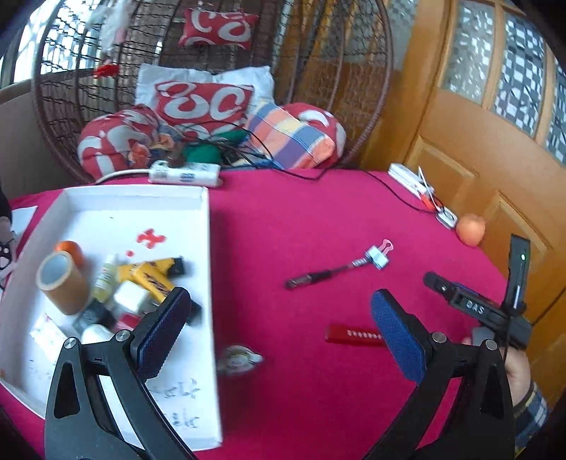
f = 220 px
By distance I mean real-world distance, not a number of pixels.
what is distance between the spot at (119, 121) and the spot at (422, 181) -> approximately 84.0 centimetres
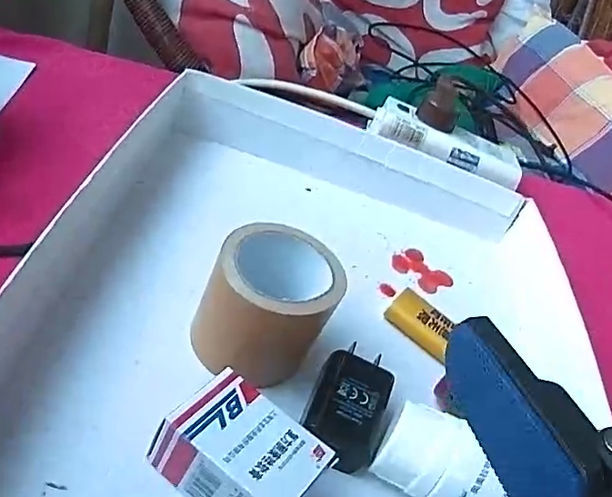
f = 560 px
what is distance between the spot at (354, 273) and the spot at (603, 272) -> approximately 24.3 centimetres
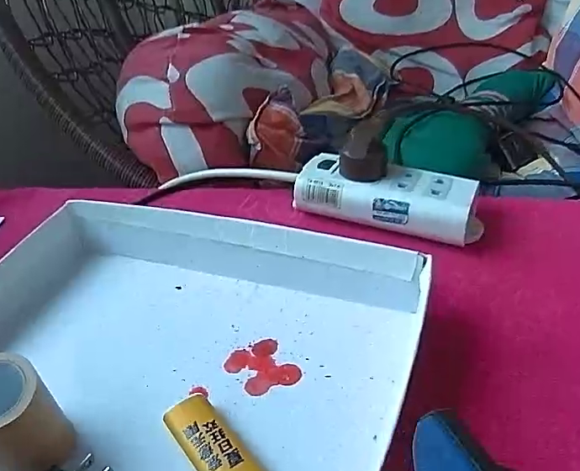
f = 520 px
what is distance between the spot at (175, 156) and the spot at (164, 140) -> approximately 1.8 centimetres
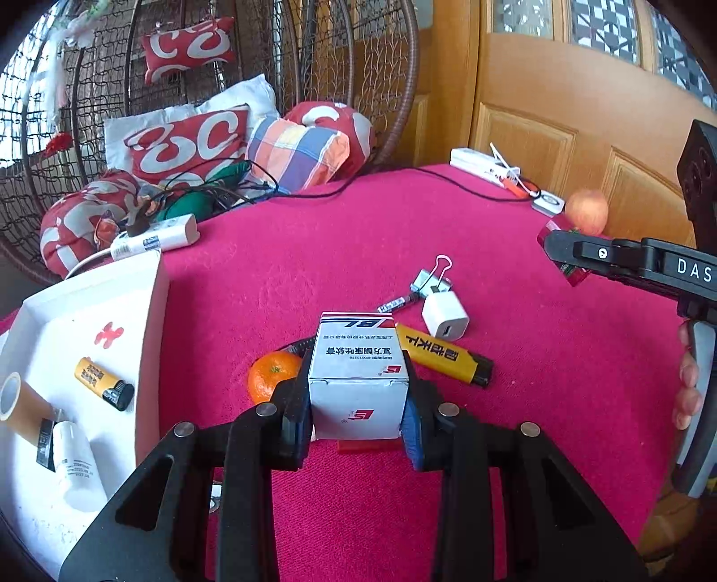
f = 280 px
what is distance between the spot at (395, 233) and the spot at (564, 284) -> approximately 21.7 centimetres
